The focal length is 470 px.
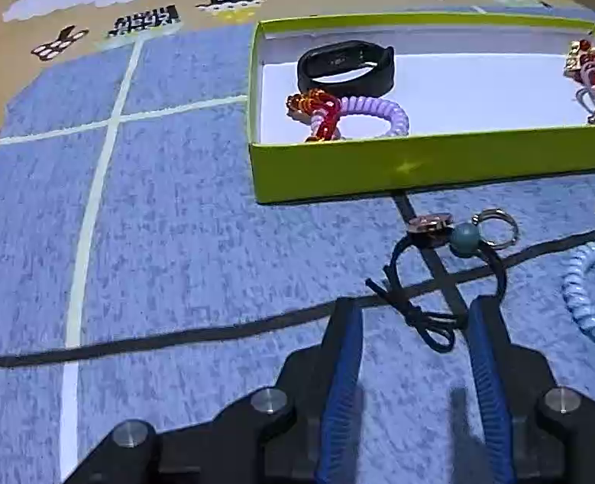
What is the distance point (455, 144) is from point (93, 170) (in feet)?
0.647

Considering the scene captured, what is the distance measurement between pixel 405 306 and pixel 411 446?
55 millimetres

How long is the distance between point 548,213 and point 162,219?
186 millimetres

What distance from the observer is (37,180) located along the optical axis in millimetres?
249

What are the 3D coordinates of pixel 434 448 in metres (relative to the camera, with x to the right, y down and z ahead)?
(0.041, 0.068, 0.139)

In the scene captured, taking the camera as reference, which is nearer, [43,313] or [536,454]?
[536,454]

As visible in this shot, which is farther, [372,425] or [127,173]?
[127,173]

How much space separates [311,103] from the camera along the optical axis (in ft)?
0.827

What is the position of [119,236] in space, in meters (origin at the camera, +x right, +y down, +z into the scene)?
(-0.087, -0.001, 0.216)

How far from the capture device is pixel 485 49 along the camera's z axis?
315 mm

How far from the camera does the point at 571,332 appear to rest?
158 millimetres

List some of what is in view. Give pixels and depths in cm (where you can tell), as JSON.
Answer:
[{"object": "green tray", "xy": [473, 165], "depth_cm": 21.2}, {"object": "blue checked cloth", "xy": [176, 245], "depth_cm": 21.0}, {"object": "black band", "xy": [347, 67]}, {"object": "purple coil tie", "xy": [379, 110]}]

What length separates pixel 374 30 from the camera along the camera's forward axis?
0.306 metres

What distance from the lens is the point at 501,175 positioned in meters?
0.218

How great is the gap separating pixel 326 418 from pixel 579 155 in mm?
206

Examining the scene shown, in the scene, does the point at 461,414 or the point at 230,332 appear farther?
the point at 230,332

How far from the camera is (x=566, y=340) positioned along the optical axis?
15.6 cm

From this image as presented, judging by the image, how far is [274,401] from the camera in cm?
8.3
